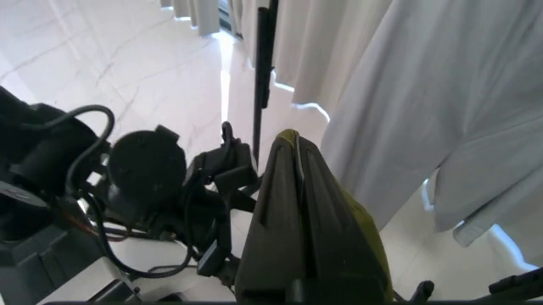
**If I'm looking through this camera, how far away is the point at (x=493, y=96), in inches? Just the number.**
15.6

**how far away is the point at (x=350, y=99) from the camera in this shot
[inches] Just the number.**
16.8

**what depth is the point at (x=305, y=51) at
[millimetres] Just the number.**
1311

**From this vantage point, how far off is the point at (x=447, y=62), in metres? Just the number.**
0.358

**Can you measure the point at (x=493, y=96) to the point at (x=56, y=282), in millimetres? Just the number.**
744

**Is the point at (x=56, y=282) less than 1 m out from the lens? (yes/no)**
Yes.

